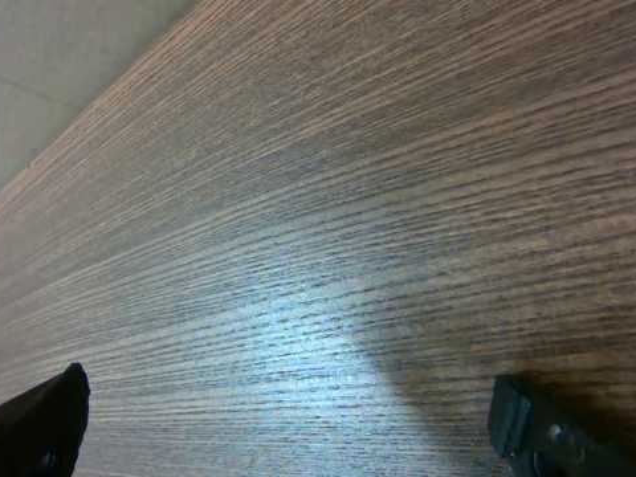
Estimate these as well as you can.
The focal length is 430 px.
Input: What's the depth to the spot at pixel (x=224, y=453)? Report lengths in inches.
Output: 6
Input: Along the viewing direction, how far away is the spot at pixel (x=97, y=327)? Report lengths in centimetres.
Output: 21
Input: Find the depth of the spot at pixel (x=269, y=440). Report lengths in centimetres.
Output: 14
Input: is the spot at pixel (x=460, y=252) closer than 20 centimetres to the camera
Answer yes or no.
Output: Yes
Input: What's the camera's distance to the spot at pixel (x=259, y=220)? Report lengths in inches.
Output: 6
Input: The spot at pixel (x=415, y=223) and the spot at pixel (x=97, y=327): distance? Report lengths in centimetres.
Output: 17
